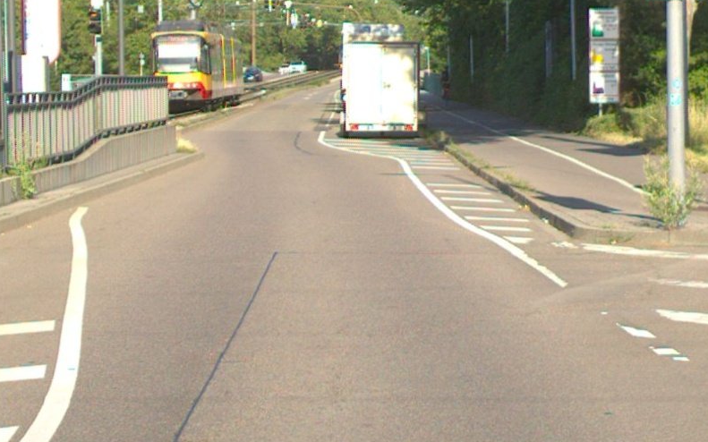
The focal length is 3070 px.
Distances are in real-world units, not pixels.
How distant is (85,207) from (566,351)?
20.4m

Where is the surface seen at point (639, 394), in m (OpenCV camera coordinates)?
(1.51, 0.91, 16.32)

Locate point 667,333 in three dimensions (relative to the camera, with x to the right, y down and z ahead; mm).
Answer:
(2101, 746, 20584)

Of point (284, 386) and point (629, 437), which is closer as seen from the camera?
point (629, 437)

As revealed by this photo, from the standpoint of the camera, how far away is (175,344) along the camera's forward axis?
1972cm

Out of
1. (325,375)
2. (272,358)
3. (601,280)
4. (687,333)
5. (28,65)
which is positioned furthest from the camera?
(28,65)

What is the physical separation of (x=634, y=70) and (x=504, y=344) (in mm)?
54600

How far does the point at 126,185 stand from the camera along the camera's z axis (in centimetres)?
4549

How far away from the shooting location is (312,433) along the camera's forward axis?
1459cm

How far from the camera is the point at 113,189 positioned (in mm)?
43787

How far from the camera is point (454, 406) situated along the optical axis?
52.1 feet

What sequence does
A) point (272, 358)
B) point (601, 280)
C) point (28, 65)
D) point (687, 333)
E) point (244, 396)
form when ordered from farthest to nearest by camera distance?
1. point (28, 65)
2. point (601, 280)
3. point (687, 333)
4. point (272, 358)
5. point (244, 396)

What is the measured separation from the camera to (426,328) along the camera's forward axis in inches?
838

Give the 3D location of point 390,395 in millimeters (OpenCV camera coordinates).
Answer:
(194, 927, 16414)

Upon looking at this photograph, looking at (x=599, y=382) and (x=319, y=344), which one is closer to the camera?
(x=599, y=382)

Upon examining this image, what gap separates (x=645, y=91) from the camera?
7355 cm

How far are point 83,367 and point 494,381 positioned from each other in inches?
100

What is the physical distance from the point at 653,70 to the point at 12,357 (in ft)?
186

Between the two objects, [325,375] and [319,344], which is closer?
[325,375]

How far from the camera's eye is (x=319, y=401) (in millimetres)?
16154

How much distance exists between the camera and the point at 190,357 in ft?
61.4

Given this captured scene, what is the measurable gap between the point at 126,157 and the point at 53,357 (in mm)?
27660

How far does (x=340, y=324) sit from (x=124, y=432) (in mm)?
6846
